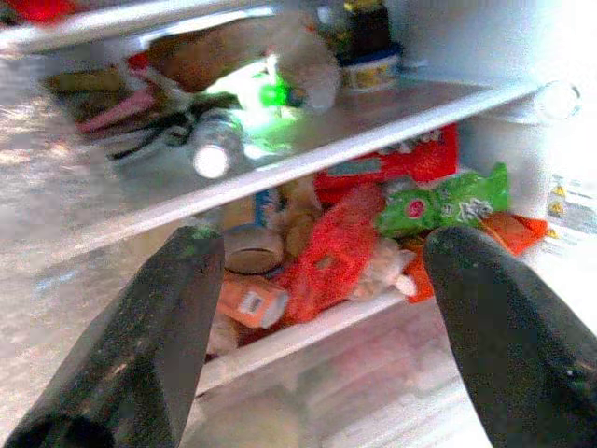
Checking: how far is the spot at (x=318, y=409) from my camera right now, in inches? 21.2 inches or so.
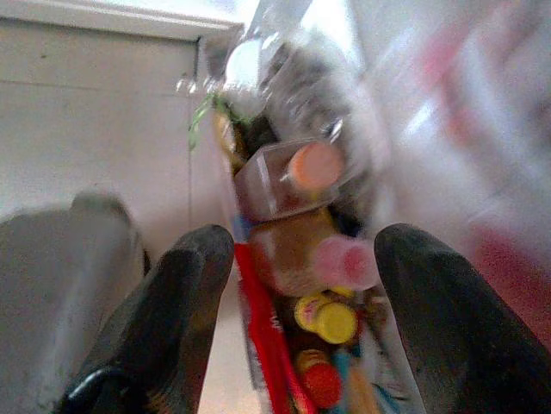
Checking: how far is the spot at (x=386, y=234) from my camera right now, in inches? 3.9 inches or so.
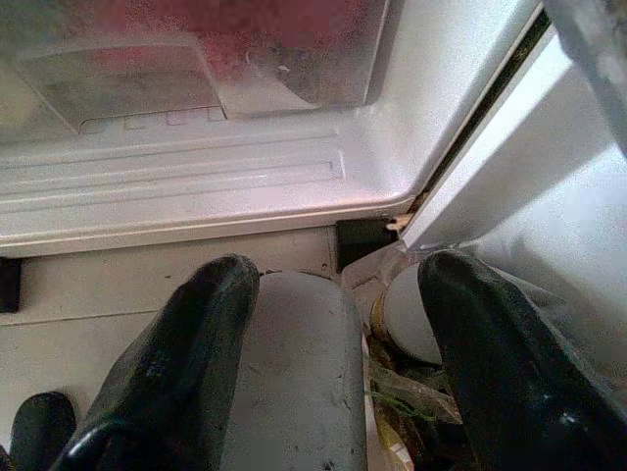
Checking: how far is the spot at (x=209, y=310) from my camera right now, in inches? 2.7 inches or so.
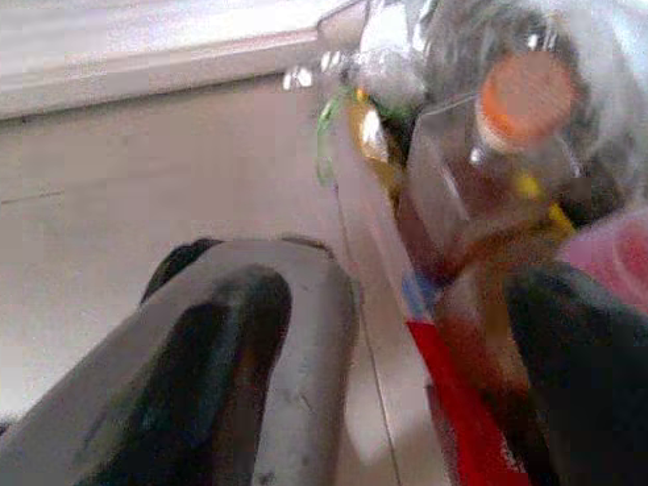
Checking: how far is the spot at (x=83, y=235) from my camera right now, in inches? 22.9 inches or so.
